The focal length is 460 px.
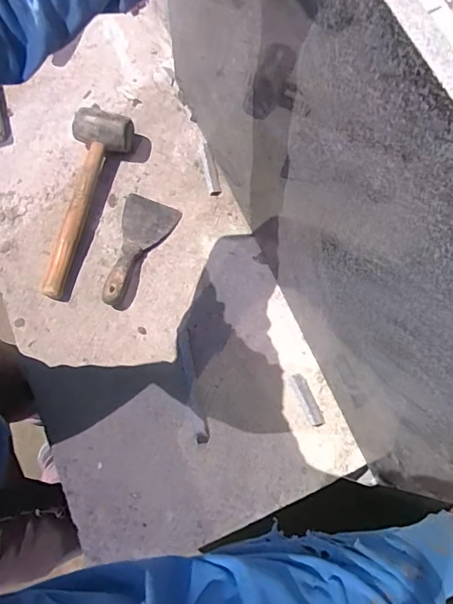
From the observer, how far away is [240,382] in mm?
712

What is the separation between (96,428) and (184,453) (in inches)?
5.39

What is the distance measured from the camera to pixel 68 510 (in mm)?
664

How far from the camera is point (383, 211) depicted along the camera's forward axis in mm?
364

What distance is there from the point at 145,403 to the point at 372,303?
1.314 feet

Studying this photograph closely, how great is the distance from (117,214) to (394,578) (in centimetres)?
66.1

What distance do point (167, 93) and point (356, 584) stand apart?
0.842 m

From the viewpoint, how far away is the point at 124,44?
903 millimetres

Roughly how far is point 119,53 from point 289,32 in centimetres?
34.3

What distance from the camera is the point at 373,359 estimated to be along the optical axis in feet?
1.646

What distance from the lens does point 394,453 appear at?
0.553 m

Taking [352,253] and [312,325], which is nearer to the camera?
[352,253]

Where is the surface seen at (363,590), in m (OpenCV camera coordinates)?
(0.097, 0.205, 0.324)

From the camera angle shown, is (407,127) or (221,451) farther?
(221,451)

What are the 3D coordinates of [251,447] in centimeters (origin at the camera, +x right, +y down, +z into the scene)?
(3.8, 22.0, 68.9)

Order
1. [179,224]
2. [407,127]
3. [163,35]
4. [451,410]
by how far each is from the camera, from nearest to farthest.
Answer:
1. [407,127]
2. [451,410]
3. [179,224]
4. [163,35]

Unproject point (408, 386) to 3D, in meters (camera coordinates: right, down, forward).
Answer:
(0.178, 0.083, 0.448)

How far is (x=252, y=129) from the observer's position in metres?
0.855

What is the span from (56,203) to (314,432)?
580 mm

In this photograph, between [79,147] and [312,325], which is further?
[79,147]

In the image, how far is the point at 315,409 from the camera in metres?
0.702

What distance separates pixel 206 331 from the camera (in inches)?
28.92

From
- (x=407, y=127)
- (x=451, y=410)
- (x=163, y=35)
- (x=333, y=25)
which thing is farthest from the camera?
(x=163, y=35)
